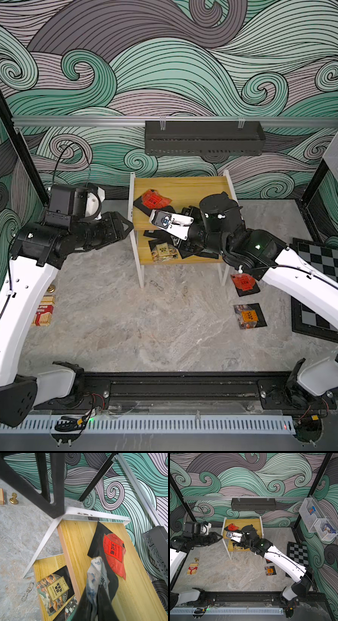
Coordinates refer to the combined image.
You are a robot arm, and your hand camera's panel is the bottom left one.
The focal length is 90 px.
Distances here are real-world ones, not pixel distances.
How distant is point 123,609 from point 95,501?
0.684m

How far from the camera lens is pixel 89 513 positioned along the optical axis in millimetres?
152

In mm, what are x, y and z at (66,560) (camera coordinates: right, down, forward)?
(-21, 28, 127)

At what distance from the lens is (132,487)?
0.508 metres

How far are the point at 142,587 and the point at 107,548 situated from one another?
106 mm

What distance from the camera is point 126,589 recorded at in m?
0.152

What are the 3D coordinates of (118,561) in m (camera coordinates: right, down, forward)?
(0.065, 0.042, 0.170)

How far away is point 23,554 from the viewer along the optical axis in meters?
0.394

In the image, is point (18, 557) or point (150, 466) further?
point (150, 466)

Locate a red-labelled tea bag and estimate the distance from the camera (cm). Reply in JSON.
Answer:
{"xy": [113, 553], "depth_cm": 17.3}

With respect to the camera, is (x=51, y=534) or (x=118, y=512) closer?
(x=51, y=534)

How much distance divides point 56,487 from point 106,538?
0.124 metres

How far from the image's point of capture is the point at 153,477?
0.429 meters

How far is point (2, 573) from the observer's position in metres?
0.341

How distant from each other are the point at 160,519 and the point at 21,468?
70.1 centimetres

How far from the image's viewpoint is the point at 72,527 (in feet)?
0.484

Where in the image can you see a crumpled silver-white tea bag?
(94, 569)

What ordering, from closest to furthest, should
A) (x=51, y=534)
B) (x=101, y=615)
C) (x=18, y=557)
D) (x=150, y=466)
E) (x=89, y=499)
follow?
(x=101, y=615) → (x=51, y=534) → (x=18, y=557) → (x=150, y=466) → (x=89, y=499)

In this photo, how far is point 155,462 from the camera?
420 millimetres
